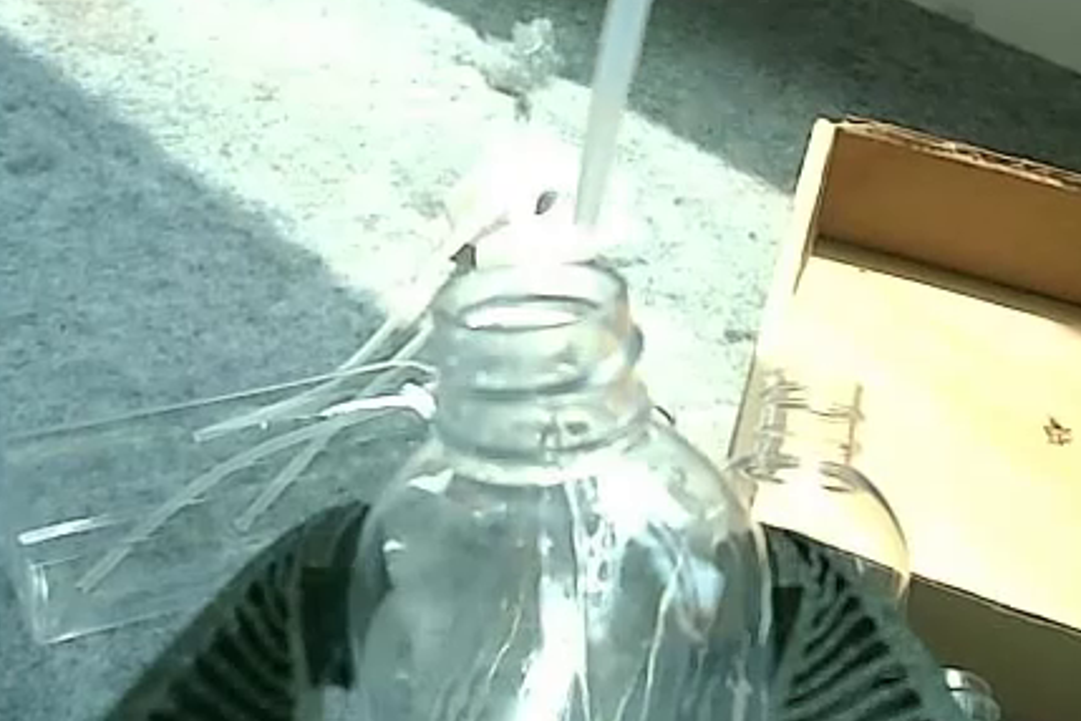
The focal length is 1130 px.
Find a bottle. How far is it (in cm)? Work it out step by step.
Position in the image: (558, 601)
Endpoints: (351, 597), (767, 597)
Size in the image = 767 - 351 = 416 px
Physical size ≈ 4.1 cm
Depth = focal length * physical size / size in the image = 1130 * 4.1 / 416 = 11.1 cm
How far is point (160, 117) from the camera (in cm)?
36.4
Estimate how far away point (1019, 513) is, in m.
0.285
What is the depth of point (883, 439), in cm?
29.7
